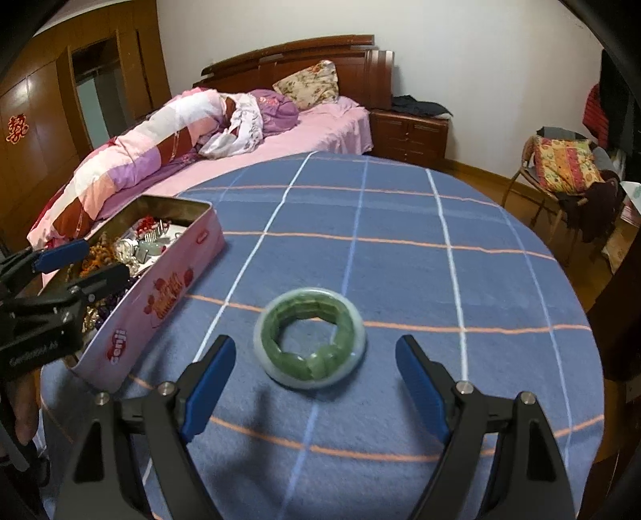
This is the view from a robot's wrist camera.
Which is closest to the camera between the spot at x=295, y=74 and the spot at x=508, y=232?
the spot at x=508, y=232
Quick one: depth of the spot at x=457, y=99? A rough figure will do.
~1245 mm
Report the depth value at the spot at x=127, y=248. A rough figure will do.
~229 mm
